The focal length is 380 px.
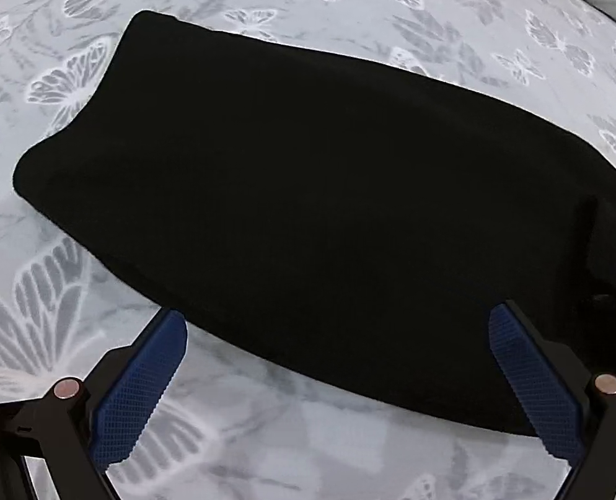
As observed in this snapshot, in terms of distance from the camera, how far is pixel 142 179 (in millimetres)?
195

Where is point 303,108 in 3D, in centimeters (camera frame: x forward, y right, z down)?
(22.4, -0.3, -8.7)

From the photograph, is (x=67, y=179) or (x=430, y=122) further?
(x=430, y=122)

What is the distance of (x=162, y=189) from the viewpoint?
7.68 inches

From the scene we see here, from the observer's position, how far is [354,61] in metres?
0.254

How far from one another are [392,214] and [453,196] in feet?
0.141

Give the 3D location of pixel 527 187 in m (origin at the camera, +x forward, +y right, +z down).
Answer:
(0.223, 0.146, -0.038)

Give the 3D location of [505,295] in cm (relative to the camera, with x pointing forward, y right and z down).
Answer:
(19.6, 11.1, 2.9)

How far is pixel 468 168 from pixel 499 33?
270mm

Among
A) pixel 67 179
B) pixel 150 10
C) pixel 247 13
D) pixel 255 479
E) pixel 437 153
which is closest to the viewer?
pixel 255 479

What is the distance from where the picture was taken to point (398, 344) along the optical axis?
18.2 centimetres

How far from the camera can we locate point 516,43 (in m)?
0.354

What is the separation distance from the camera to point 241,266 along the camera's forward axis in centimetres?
18.6

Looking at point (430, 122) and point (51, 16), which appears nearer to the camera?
point (430, 122)

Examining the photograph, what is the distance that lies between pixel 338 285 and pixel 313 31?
231 millimetres

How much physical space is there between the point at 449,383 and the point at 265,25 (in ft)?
0.997

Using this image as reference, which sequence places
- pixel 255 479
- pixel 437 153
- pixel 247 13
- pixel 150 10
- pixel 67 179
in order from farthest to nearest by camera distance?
pixel 247 13 → pixel 150 10 → pixel 437 153 → pixel 67 179 → pixel 255 479

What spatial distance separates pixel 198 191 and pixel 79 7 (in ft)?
0.881

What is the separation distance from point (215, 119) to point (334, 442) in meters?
0.189

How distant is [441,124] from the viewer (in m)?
0.232

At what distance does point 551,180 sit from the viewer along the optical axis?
0.228 metres

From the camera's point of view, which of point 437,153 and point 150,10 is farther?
point 150,10

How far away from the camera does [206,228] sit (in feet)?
0.626
